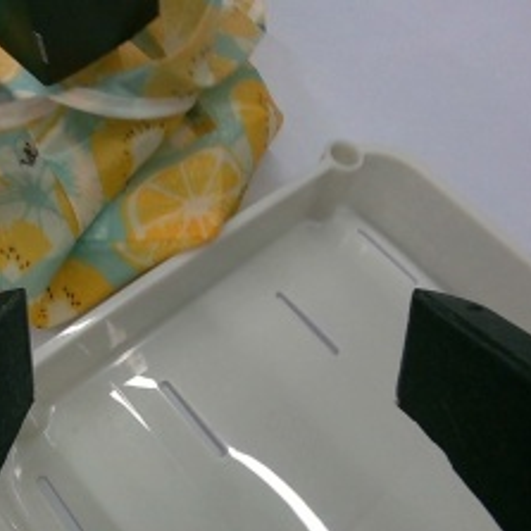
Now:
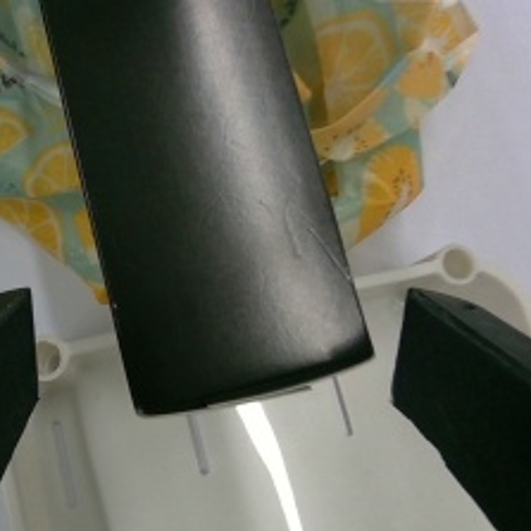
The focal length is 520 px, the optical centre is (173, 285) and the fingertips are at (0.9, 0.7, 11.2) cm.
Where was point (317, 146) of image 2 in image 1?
[180, 71]
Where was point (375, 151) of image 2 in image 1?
[229, 82]
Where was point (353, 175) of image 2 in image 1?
[222, 107]
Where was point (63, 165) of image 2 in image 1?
out of view
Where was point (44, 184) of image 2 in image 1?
out of view
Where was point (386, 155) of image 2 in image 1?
[240, 87]
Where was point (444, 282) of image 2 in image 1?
[341, 173]
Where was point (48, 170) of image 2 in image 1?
out of view
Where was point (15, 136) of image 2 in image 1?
out of view
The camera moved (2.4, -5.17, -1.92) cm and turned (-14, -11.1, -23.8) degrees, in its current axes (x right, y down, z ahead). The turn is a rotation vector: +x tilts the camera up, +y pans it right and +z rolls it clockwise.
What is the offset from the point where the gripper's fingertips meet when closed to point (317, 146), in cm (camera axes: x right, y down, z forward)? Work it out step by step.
In image 1: (180, 71)
Lens distortion: small
Without the rotation = (180, 71) rotated by (14, 11.1, 23.8) degrees = (422, -58)
Parallax in y = -58 - 146 = -204 px
Pixels from centre = -58 - 285 = -343 px
Depth = (focal length * move down - pixels from centre * move ahead) / parallax = (520 * (-5.17) - (-343) * (-1.92)) / (-204) = (-2688.4 - 658.56) / (-204) = -3346.96 / (-204) = 16.4 cm
Right of the camera = (x - centre x) * depth / focal length = (317 - 173) * 16.4 / 520 = 4.5 cm
Down from the camera = (y - centre y) * depth / focal length = (146 - 285) * 16.4 / 520 = -4.4 cm
From the fingertips = (right, down, depth) - fingertips = (4.5, -4.4, 16.4) - (0.9, 0.7, 11.2) = (3.6, -5.1, 5.2) cm
If I closed now, would that point be between the fingertips? no
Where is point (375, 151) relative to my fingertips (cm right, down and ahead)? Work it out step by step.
In image 1: (229, 82)
Lens distortion: small
Without the rotation = (229, 82) rotated by (14, 11.1, 23.8) degrees = (472, -25)
Parallax in y = -25 - 151 = -176 px
Pixels from centre = -25 - 285 = -310 px
Depth = (focal length * move down - pixels from centre * move ahead) / parallax = (520 * (-5.17) - (-310) * (-1.92)) / (-176) = (-2688.4 - 595.2) / (-176) = -3283.6 / (-176) = 18.7 cm
Right of the camera = (x - centre x) * depth / focal length = (375 - 173) * 18.7 / 520 = 7.3 cm
Down from the camera = (y - centre y) * depth / focal length = (151 - 285) * 18.7 / 520 = -4.8 cm
From the fingertips = (right, down, depth) - fingertips = (7.3, -4.8, 18.7) - (0.9, 0.7, 11.2) = (6.4, -5.5, 7.5) cm
If I closed now, would that point be between the fingertips? no
